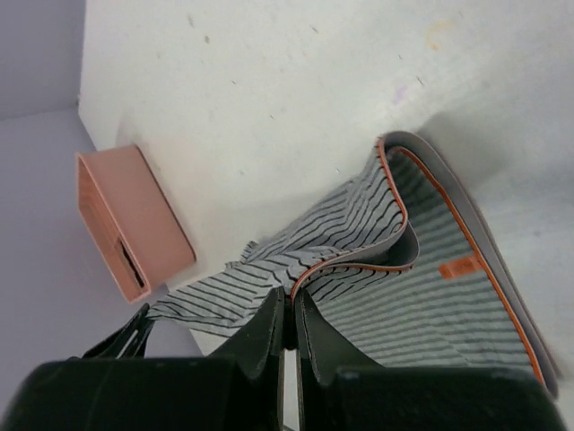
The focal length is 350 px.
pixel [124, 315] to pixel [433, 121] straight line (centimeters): 76.2
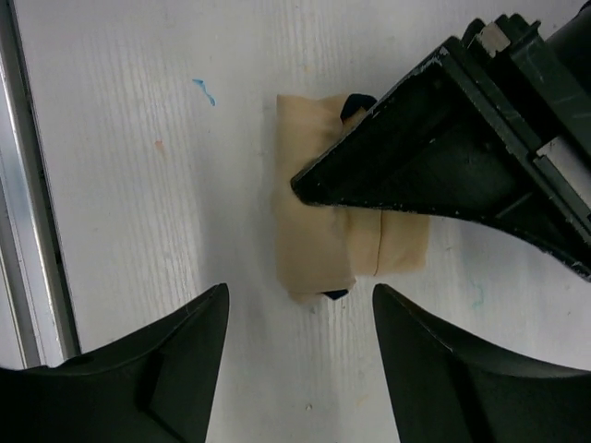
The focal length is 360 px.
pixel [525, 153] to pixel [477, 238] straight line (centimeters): 10.4
